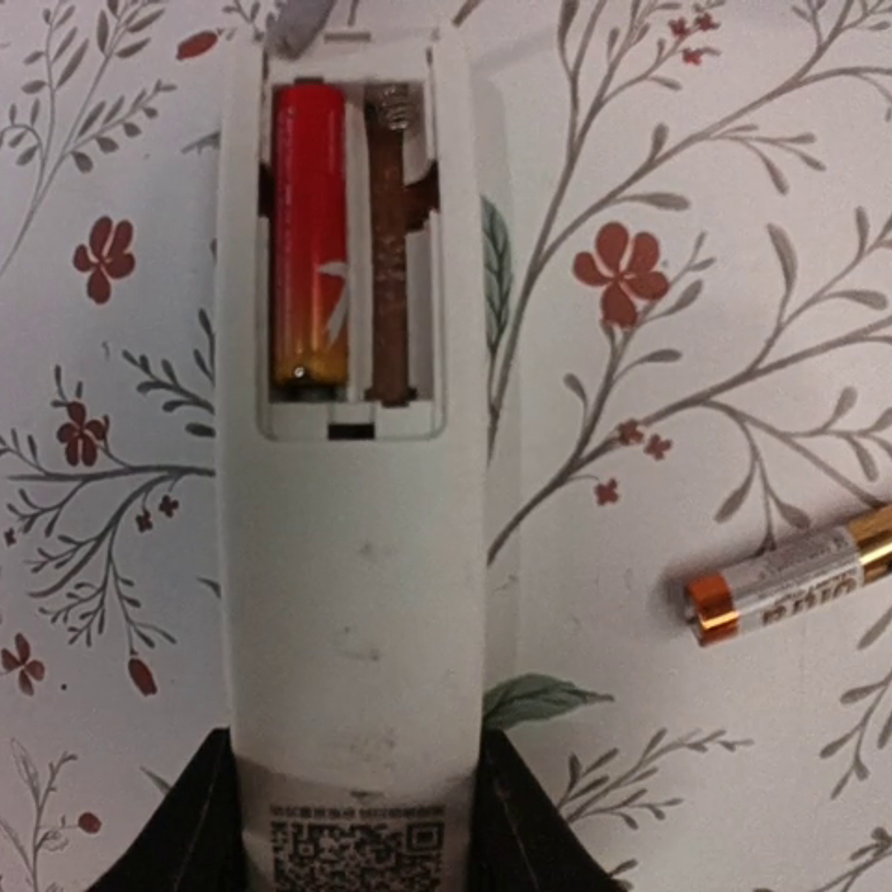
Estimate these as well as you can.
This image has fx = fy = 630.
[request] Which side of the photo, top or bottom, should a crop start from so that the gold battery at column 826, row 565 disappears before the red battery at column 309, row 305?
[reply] bottom
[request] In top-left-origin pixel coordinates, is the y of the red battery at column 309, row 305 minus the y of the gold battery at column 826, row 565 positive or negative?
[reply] negative
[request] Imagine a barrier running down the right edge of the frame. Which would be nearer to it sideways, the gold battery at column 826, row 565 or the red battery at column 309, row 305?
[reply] the gold battery
